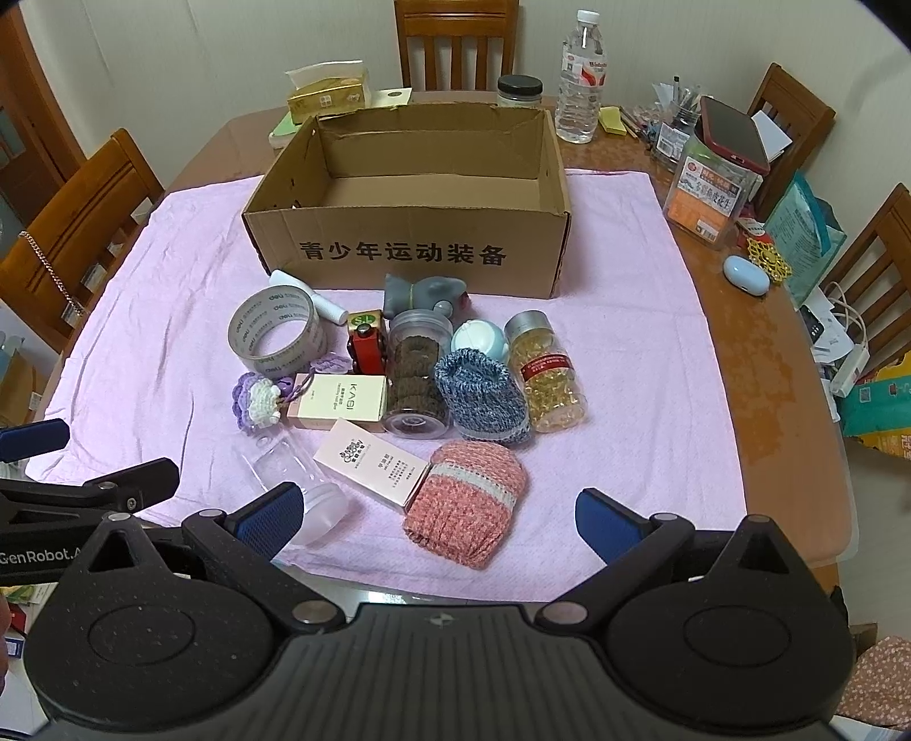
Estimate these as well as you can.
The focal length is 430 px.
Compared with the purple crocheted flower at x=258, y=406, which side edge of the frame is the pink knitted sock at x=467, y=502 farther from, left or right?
left
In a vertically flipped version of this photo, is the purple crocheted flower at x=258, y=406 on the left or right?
left
